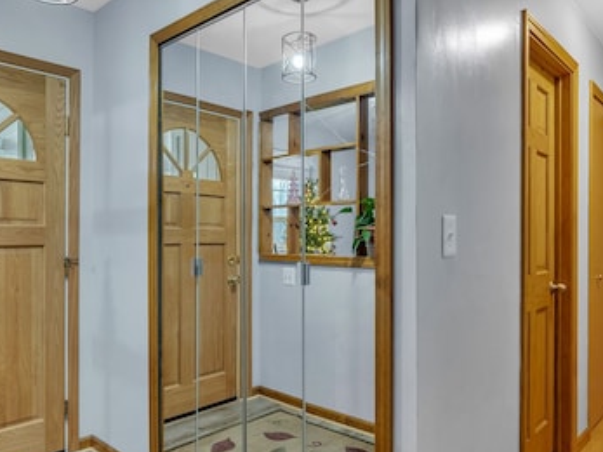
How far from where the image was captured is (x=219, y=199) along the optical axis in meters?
2.17

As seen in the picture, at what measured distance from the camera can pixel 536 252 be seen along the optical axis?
2547 mm

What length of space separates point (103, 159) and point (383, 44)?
70.3 inches

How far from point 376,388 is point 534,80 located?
187cm

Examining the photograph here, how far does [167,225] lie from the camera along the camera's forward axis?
2.35 meters

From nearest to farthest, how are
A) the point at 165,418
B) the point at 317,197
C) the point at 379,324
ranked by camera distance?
the point at 379,324 < the point at 317,197 < the point at 165,418

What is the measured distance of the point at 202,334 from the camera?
87.2 inches

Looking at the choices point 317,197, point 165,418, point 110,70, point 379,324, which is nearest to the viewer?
point 379,324

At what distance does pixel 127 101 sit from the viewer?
8.53 ft

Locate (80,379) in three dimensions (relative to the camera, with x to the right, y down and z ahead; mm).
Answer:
(-1213, 847, 2726)

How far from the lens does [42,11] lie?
8.83 ft

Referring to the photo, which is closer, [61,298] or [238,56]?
[238,56]

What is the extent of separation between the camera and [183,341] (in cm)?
227

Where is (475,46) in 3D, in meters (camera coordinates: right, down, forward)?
(0.61, -0.62, 1.84)

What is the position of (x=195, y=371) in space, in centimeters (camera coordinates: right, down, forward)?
(-48, 65, 223)

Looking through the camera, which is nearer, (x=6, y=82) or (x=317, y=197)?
(x=317, y=197)

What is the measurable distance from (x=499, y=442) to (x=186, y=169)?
1.72 metres

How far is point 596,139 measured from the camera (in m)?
3.29

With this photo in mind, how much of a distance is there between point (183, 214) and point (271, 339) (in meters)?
0.73

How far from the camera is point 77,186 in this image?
2.75 metres

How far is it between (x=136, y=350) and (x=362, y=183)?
1509mm

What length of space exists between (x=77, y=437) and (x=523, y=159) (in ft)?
8.65

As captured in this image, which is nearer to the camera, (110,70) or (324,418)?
(324,418)
